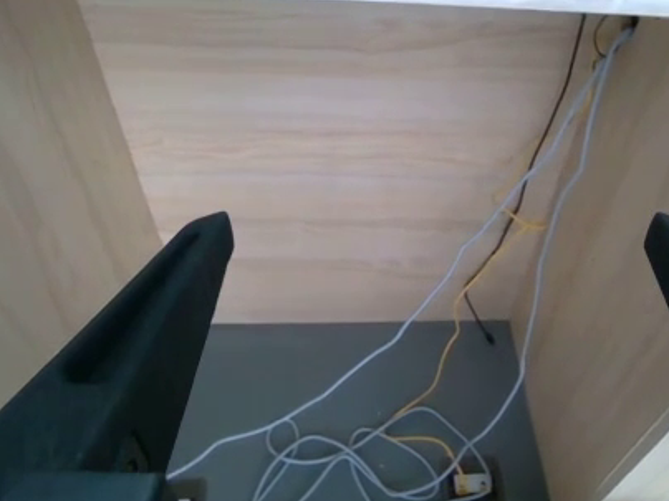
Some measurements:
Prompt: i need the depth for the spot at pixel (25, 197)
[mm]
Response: 666 mm

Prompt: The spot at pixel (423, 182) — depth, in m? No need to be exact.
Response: 0.98 m

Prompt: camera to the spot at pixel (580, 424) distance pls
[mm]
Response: 870 mm

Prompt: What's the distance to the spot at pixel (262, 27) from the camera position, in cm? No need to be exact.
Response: 80 cm

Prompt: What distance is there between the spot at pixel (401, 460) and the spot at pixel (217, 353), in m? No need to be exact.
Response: 0.45 m

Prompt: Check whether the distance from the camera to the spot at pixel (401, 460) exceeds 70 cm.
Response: Yes

